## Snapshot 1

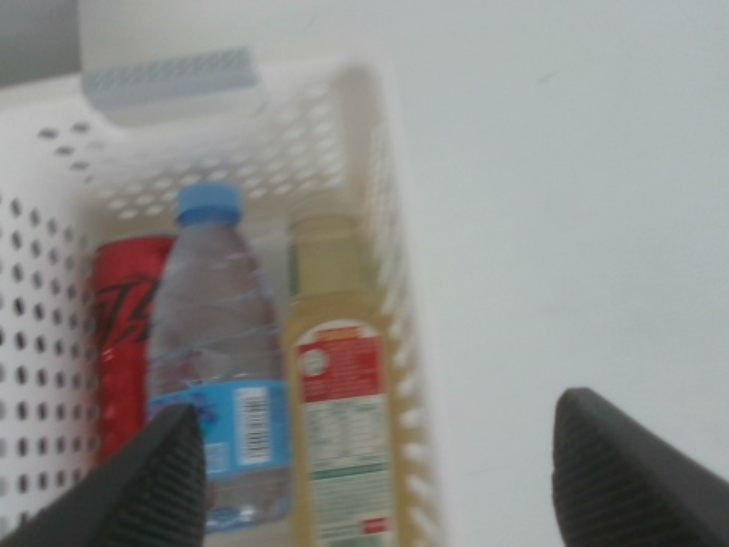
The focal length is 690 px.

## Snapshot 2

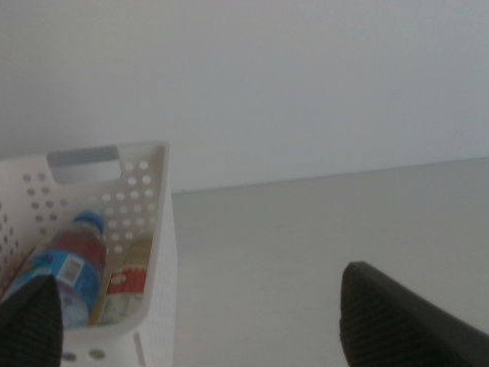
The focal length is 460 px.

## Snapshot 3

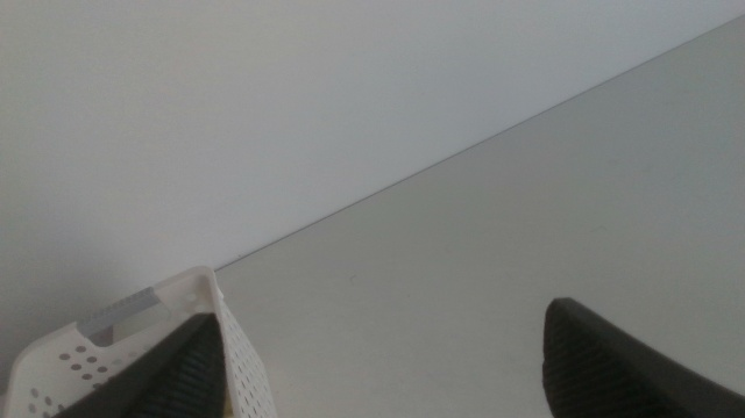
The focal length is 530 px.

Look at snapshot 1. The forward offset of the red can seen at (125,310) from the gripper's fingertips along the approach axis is 23.5 cm.
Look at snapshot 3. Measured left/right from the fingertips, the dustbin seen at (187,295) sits 17.4 cm to the left.
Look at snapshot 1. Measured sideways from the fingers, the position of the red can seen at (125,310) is 12.9 cm to the left.
